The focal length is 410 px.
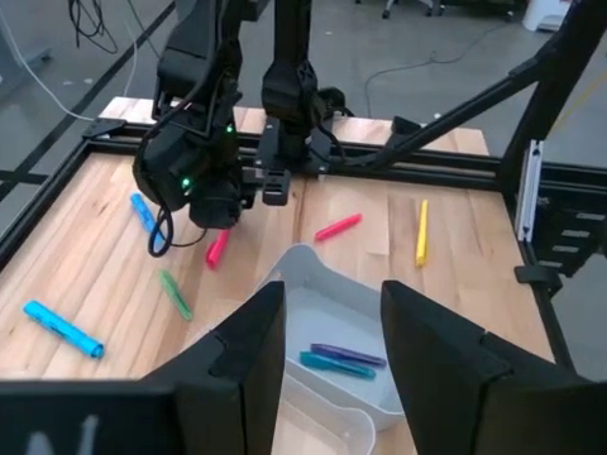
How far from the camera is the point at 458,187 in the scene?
70.1cm

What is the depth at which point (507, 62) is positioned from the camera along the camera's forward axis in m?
2.90

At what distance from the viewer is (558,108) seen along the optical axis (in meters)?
0.58

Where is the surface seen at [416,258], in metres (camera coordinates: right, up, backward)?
(0.162, -0.045, -0.590)

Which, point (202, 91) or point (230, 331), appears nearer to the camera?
point (230, 331)

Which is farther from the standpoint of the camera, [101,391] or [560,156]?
[560,156]

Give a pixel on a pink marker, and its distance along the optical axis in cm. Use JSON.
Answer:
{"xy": [218, 247], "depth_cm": 58.0}

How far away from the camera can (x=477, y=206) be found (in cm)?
67.1

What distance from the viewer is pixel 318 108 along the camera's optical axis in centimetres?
64.5

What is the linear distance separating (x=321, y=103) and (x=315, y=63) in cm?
229.6

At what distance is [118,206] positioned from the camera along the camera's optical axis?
637 millimetres

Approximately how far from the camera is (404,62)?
2835 millimetres

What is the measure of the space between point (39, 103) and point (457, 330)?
9.326ft

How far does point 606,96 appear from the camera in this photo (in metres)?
2.60

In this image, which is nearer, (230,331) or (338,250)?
(230,331)

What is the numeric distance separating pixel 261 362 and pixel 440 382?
3.2cm

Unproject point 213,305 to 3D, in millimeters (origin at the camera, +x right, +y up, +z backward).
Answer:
(-116, -100, -525)

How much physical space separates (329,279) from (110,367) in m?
0.27
